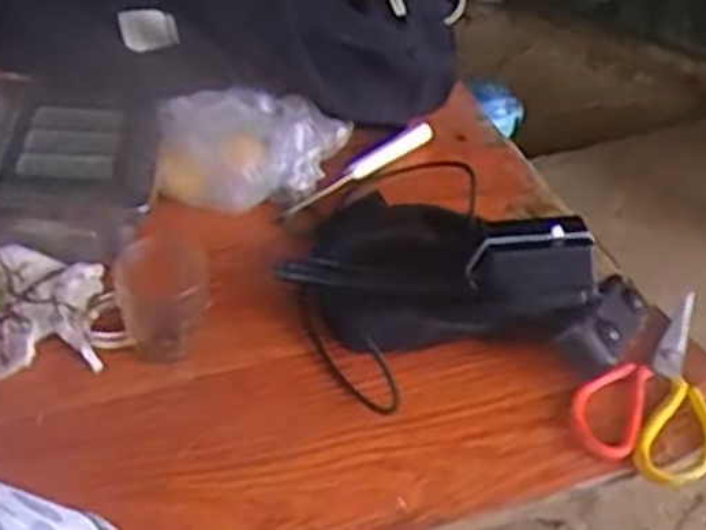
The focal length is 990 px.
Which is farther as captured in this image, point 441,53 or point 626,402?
point 441,53

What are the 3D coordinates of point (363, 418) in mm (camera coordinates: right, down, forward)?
(8, 110, 712)

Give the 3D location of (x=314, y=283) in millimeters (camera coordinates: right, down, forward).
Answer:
(-30, 14, 774)

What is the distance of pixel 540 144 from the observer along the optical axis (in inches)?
66.80

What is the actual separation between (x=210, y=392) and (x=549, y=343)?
25.4 centimetres

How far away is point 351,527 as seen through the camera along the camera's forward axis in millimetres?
646

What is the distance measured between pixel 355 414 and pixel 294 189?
0.226 meters

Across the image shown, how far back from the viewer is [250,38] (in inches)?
30.68

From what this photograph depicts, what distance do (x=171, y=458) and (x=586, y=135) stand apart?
1.210 m

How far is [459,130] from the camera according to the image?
0.986 metres

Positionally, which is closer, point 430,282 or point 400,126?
point 430,282

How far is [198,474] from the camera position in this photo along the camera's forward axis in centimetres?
67.0

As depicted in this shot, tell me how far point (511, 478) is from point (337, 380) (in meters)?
0.144

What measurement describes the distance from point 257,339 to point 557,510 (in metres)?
0.354

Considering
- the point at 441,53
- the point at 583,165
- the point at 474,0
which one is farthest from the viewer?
the point at 474,0

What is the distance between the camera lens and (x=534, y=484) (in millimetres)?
685

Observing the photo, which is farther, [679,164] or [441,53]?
[679,164]

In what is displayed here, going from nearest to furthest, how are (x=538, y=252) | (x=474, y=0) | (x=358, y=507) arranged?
(x=358, y=507)
(x=538, y=252)
(x=474, y=0)

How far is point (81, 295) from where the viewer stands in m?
0.766

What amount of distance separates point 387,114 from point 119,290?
1.091 ft

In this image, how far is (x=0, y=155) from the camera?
2.528 ft

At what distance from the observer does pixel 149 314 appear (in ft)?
2.342

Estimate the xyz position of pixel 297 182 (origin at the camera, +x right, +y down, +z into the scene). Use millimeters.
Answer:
(-48, -71, 848)
